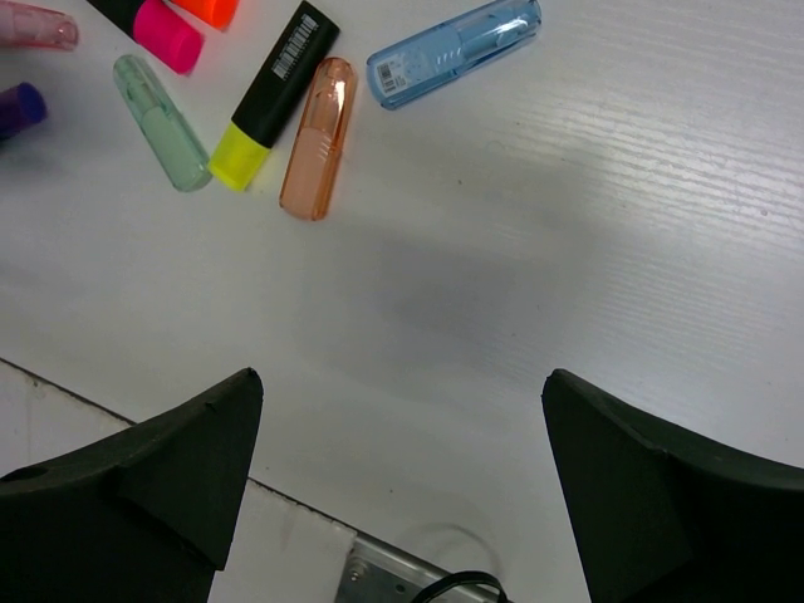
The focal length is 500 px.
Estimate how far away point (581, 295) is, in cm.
25.1
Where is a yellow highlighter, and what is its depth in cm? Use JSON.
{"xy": [270, 94], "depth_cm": 25.9}
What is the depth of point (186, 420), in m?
0.101
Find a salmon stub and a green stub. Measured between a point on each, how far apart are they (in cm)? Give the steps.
Salmon stub: at (318, 138), depth ≈ 25.9 cm
Green stub: at (163, 122), depth ≈ 28.4 cm
Gap across the image ≈ 9.7 cm
Depth gap = 28.4 − 25.9 = 2.5 cm
Distance = √(gap across the image² + depth gap²) = √(9.7² + 2.5²) = 10.0 cm
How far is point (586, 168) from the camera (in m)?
0.235
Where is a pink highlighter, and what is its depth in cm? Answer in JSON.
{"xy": [163, 34], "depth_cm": 26.6}
